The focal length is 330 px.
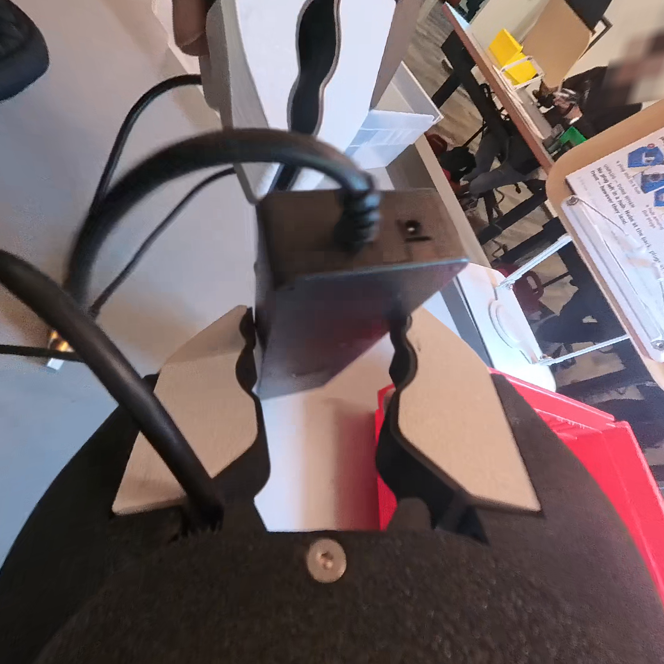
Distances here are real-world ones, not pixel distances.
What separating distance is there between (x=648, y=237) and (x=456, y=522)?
18.71 inches

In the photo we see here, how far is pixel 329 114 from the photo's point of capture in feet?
0.392

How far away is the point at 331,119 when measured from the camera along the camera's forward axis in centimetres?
12.0

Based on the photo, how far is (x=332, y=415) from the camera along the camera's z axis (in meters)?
0.277

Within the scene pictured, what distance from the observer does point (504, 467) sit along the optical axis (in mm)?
68

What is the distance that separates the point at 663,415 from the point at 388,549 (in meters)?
1.900

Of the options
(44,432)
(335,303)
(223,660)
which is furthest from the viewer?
(44,432)

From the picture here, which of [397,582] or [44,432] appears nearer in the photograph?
[397,582]

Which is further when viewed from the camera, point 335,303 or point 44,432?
point 44,432

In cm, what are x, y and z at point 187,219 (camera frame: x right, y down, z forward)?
(-12.2, -9.5, 27.4)

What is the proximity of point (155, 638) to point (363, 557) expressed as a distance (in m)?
0.029

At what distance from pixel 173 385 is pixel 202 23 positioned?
0.115 m

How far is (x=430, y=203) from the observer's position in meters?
0.072

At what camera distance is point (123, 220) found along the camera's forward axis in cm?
24.2

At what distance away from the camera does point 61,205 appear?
8.71 inches

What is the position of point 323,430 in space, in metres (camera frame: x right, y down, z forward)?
(-0.008, 0.078, 0.266)

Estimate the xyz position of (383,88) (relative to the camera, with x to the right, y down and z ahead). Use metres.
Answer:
(0.020, -0.099, 0.133)

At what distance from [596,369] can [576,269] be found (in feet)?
4.991

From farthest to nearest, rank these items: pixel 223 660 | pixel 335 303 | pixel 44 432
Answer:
pixel 44 432 → pixel 335 303 → pixel 223 660

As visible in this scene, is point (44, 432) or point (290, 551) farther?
point (44, 432)

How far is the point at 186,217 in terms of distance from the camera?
0.903 ft

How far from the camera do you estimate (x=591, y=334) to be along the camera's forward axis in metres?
1.814

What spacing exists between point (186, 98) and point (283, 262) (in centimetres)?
38.2
